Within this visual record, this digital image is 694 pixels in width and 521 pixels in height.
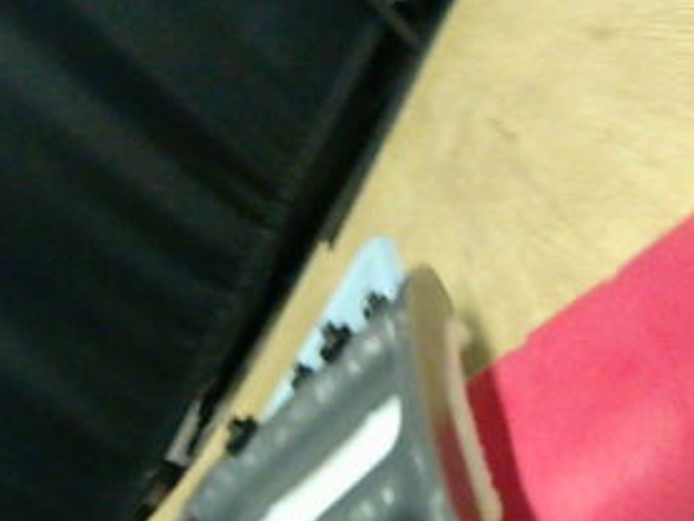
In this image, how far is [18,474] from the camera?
60.3 centimetres

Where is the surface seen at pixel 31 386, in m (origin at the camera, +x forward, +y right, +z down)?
(0.586, -0.235, 0.094)

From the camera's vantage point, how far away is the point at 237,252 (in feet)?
1.898

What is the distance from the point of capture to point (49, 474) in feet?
1.995

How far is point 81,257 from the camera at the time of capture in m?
0.564

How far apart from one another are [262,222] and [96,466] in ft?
0.765

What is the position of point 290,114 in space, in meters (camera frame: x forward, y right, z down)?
(0.550, -0.042, -0.108)

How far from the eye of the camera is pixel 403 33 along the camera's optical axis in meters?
0.530

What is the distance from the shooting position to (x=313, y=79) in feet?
1.780

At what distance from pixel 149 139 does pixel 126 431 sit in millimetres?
232

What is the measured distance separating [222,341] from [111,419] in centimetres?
10.3

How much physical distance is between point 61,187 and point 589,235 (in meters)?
0.432

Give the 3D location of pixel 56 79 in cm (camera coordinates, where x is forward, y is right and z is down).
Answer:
(52.5, -20.1, -12.6)

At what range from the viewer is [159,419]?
2.004 feet

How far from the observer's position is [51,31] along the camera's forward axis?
1.691ft

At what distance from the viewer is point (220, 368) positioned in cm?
60.8
